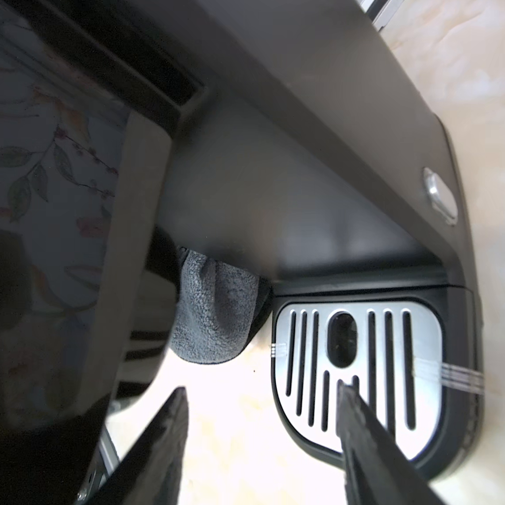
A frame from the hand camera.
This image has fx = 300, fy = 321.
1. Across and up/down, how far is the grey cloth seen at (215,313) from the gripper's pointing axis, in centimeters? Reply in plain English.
You'd move 3.3 cm left and 4.2 cm down.
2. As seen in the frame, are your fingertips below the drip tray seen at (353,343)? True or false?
True.
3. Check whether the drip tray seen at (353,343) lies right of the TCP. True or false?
true
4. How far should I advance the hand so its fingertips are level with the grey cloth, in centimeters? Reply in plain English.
9.3 cm more.
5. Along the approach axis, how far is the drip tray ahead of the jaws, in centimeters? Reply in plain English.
6.7 cm more.
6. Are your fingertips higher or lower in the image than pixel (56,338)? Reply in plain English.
The fingertips are lower in the image.
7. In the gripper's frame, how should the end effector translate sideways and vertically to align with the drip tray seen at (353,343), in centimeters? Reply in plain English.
Go 5.2 cm right and 4.1 cm down.
